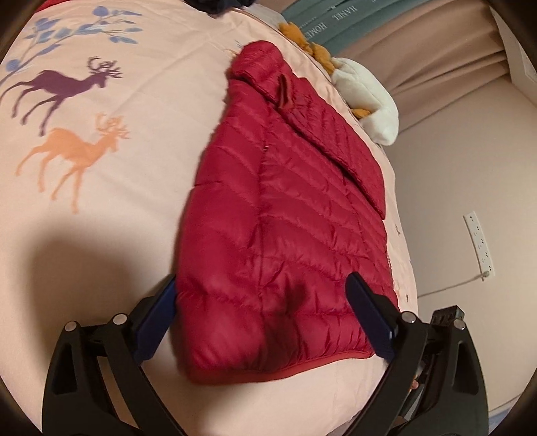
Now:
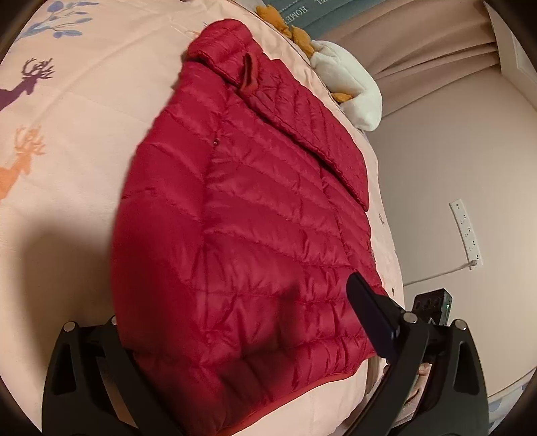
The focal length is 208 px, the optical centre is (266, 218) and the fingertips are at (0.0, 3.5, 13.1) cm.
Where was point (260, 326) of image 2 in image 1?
[302, 289]
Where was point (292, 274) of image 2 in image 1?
[325, 255]
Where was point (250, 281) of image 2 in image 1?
[295, 254]
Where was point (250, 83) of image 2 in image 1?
[287, 102]
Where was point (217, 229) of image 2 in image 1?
[270, 214]
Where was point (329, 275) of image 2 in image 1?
[352, 262]
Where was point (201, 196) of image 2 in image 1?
[256, 189]
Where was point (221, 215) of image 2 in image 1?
[271, 204]
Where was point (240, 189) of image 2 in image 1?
[285, 187]
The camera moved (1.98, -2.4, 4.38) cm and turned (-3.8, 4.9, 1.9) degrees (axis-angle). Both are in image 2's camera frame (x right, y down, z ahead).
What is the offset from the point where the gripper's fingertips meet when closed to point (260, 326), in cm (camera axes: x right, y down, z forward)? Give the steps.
Match in image 1: (302, 289)
Lens distortion: too large to triangulate
Depth ~ 10.4 cm
Right of the camera ~ -0.4 cm
Down from the camera ~ 6.0 cm
Offset = (right, down, depth) - fingertips = (-0.4, 6.0, 10.4) - (0.0, 3.5, 13.1) = (-0.4, 2.5, -2.7) cm
Between the fingers? maybe
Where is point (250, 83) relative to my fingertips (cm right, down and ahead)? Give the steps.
Match in image 1: (287, 102)
Lens distortion: too large to triangulate
Depth ~ 19.2 cm
Right of the camera ~ -1.7 cm
Down from the camera ~ -14.8 cm
Offset = (right, down, depth) - fingertips = (-1.7, -14.8, 19.2) - (0.0, 3.5, 13.1) = (-1.7, -18.3, 6.1) cm
Between the fingers? no
